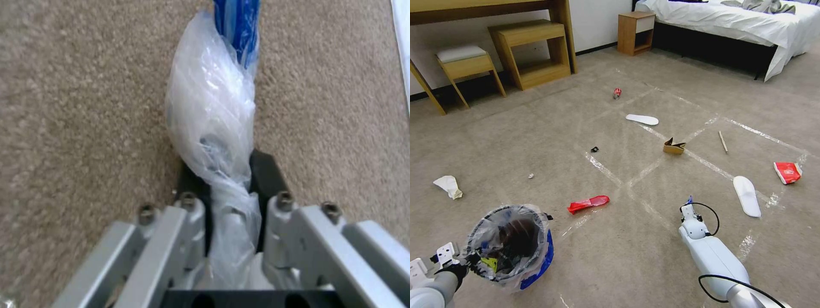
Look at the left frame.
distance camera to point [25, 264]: 84 mm
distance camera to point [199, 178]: 99 mm
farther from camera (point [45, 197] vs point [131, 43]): point [131, 43]
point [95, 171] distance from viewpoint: 99 mm
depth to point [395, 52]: 268 mm
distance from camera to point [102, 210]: 98 mm
